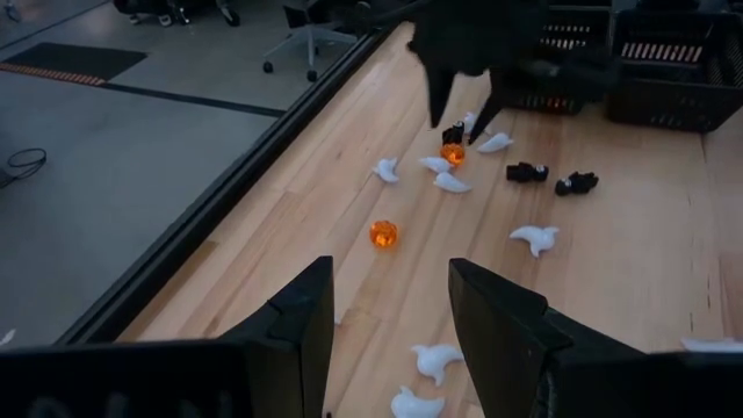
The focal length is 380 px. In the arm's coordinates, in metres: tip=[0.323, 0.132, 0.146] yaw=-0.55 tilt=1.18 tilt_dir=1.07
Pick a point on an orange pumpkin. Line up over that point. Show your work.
Orange pumpkin: at (383, 235)
Going straight down, the gripper lands: below the picture
Error right in the picture ≈ -0.019 m
Error up in the picture ≈ 0.144 m
Picture right, in the arm's axes = (cos(yaw), sin(yaw)) = (cos(-0.55), sin(-0.55)) = (0.853, -0.523)
Picture up, in the arm's axes = (-sin(yaw), cos(yaw)) = (0.523, 0.853)
Move = error right × picture right + error up × picture up = -0.019 × (0.853, -0.523) + 0.144 × (0.523, 0.853) = (0.059, 0.133) m
Target = tip + move = (0.323, 0.132) + (0.059, 0.133) = (0.382, 0.265) m
Distance to move = √(0.059² + 0.133²) = 0.145 m
Lined up before moving (within 0.02 m)? 0.145 ≥ 0.02, so no
